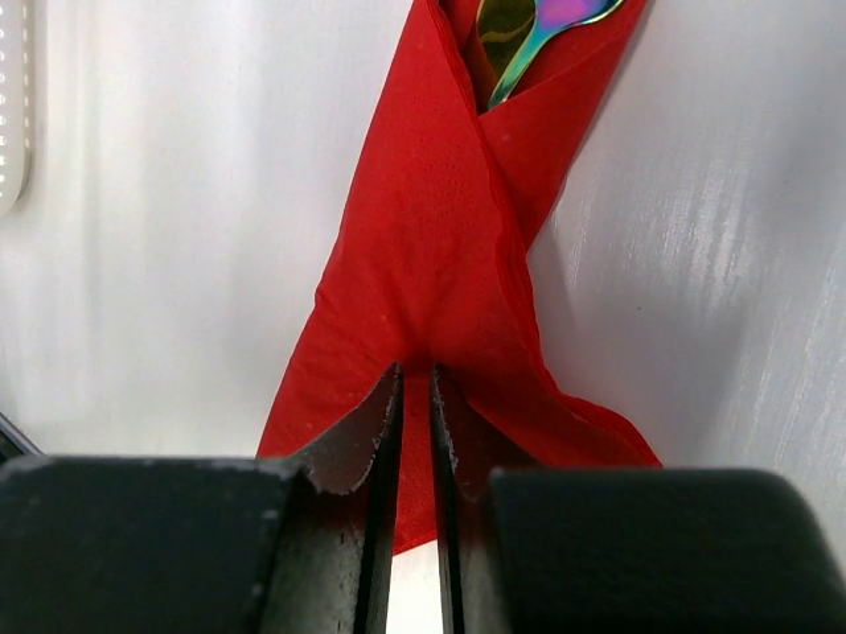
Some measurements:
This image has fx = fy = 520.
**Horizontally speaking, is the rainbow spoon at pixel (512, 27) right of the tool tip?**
yes

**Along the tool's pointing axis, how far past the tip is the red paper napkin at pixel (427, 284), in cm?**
1.4 cm

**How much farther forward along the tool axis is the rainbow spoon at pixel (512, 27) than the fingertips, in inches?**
1.9 in

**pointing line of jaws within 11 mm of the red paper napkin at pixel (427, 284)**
no

